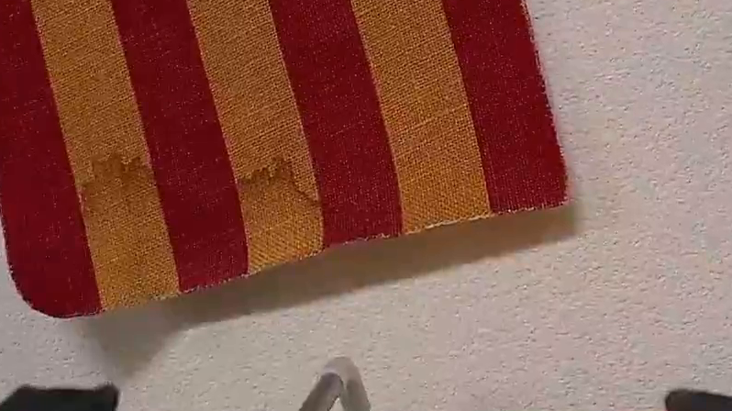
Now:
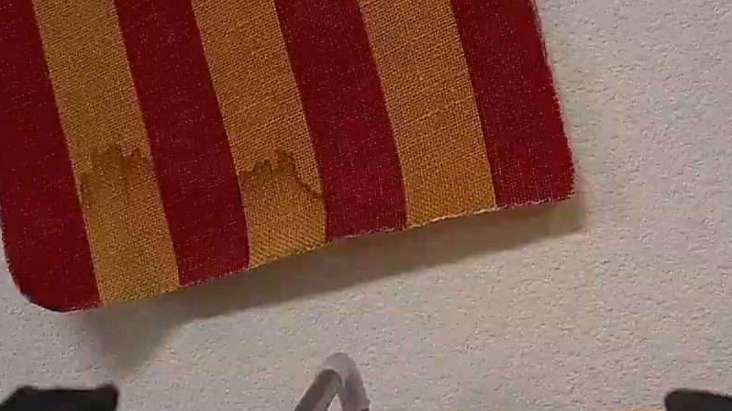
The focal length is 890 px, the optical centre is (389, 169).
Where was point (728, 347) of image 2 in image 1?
[719, 351]
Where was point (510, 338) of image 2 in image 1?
[507, 342]
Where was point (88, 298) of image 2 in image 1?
[90, 304]
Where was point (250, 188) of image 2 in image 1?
[249, 195]
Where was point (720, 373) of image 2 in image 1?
[711, 376]
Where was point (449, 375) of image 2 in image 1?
[446, 379]
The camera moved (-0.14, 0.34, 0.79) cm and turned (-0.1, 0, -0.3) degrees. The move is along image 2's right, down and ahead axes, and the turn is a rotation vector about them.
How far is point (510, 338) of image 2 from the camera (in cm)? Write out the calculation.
In image 1: (507, 342)
Lens distortion: small
Corrected for the turn = (507, 342) rotated by (0.1, 0, 0.3) degrees = (506, 341)
Shift in x = 506 - 510 = -4 px, too small to triangulate
Depth ≈ 50.8 cm
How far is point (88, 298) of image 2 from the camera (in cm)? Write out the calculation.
In image 1: (90, 304)
Lens distortion: small
Corrected for the turn = (90, 304) rotated by (0.1, 0, 0.3) degrees = (89, 301)
Shift in y = 301 - 298 = 3 px, too small to triangulate
Depth ≈ 51.3 cm
